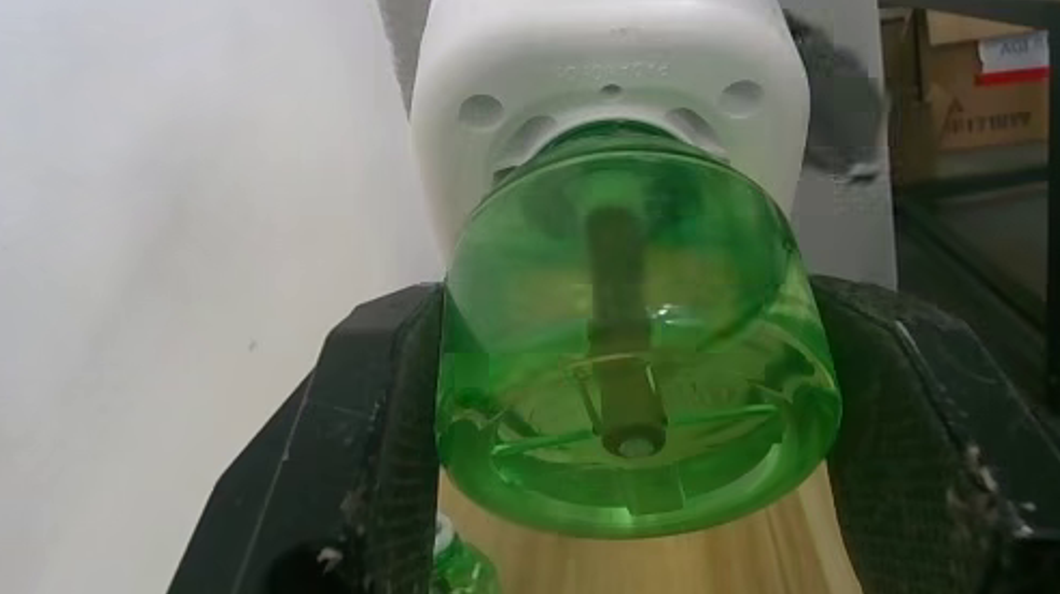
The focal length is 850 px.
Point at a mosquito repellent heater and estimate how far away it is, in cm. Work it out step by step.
Position in the image: (615, 33)
Opposite edges: (414, 85), (790, 39)
Span in pixels = √((790 − 414)² + (85 − 39)²) = 379 px
True span ≈ 4.8 cm
Distance = focal length × true span / span in pixels = 850 × 4.8 / 379 = 10.8 cm
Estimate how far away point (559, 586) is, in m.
0.34
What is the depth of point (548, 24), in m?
0.10
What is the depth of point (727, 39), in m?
0.10
